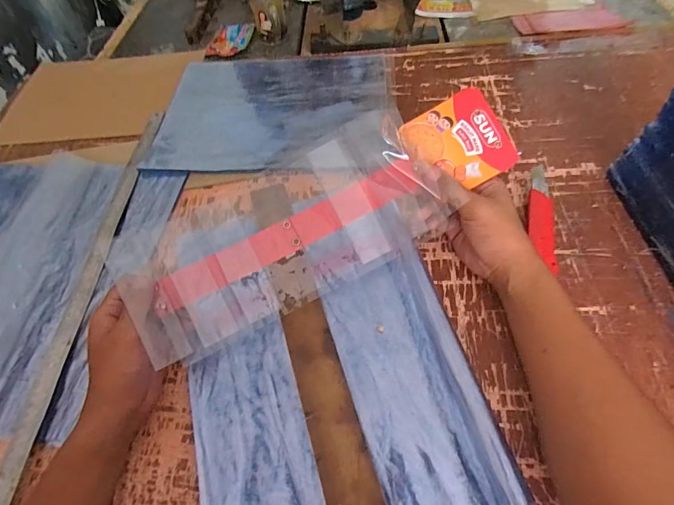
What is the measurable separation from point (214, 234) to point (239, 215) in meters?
0.101

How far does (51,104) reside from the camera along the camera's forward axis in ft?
2.202

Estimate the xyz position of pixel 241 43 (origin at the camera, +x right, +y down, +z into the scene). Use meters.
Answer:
(-0.195, -0.429, 0.758)

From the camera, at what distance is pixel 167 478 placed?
0.350 m

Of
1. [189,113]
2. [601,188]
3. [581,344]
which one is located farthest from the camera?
[189,113]

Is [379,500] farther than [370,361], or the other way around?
[370,361]

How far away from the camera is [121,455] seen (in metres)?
0.340

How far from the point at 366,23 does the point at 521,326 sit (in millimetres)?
712

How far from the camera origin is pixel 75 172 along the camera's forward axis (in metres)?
0.535

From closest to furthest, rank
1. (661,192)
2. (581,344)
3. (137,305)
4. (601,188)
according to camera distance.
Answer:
(581,344) < (137,305) < (661,192) < (601,188)

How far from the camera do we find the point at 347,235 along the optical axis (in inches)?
16.03

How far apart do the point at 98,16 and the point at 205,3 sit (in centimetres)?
85.3

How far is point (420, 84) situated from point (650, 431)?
1.801ft

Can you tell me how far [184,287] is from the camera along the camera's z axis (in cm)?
37.9

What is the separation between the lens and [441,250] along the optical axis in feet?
1.454

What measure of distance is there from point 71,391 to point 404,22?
78.0 cm

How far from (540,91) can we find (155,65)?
0.710 metres

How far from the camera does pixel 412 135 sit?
41.3cm

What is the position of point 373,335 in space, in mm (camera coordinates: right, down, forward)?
(38, 86, 385)

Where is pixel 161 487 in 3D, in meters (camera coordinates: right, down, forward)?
(-0.164, 0.221, 0.347)

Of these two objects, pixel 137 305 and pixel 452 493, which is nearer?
pixel 452 493

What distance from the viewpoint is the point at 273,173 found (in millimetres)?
535

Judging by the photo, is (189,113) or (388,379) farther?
(189,113)
